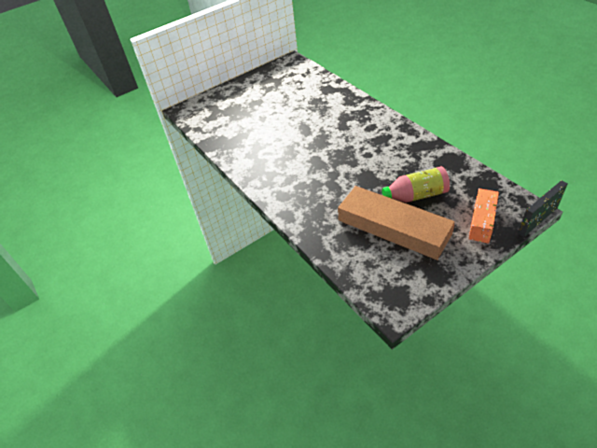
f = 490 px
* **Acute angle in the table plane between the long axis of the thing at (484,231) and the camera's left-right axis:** 69°
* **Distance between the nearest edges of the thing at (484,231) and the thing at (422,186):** 6cm
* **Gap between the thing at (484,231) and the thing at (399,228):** 4cm
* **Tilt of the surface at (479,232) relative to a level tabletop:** 90°
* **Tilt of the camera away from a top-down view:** 43°
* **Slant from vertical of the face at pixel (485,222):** 89°
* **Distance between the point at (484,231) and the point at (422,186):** 17cm
